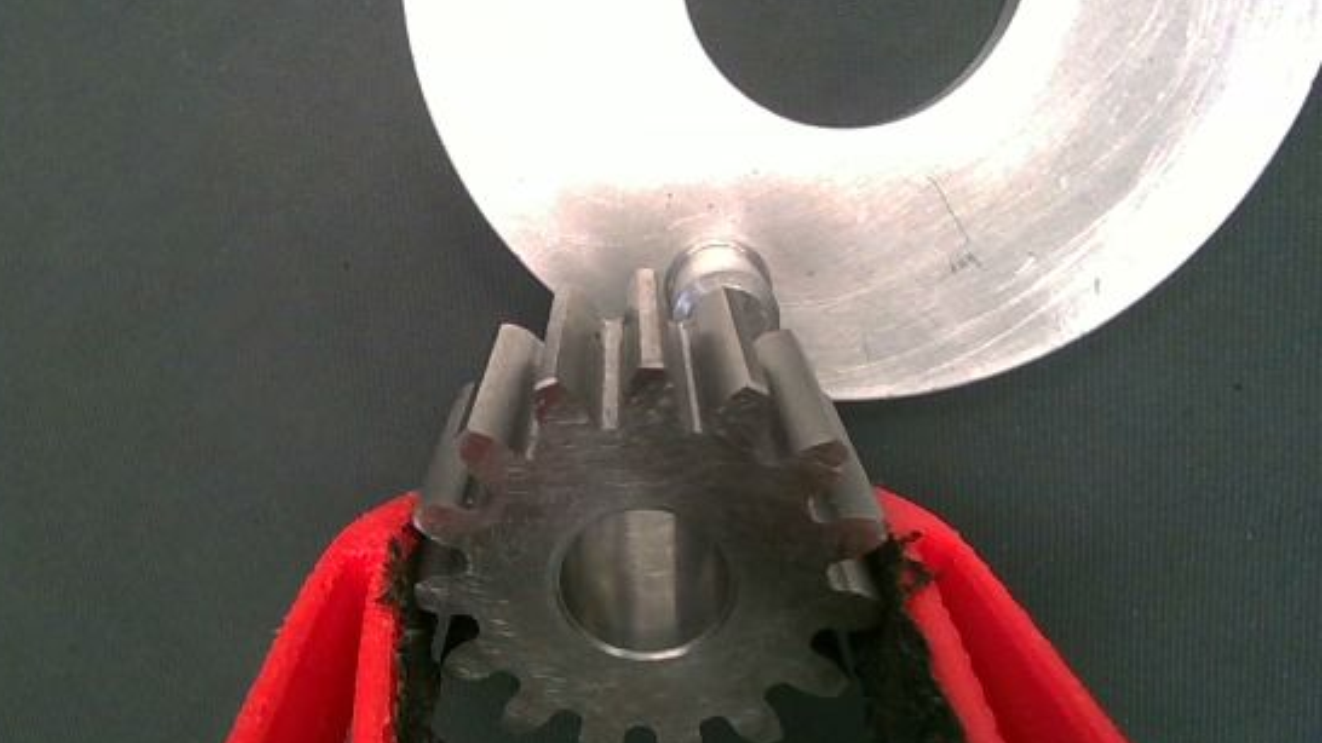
width across the gear near [684, 550]: 1.5in
